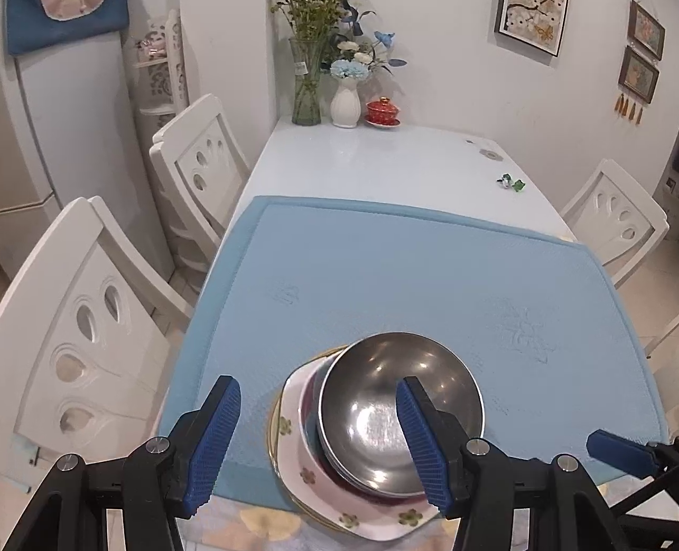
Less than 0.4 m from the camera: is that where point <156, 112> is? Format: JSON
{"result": false}
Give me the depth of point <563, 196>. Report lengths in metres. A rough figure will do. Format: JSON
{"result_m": 1.11}
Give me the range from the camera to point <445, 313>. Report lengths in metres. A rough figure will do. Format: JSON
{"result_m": 0.41}
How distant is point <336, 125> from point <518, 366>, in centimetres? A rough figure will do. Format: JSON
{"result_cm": 82}
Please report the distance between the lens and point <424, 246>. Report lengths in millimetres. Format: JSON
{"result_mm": 508}
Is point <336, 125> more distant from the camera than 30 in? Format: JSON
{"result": true}
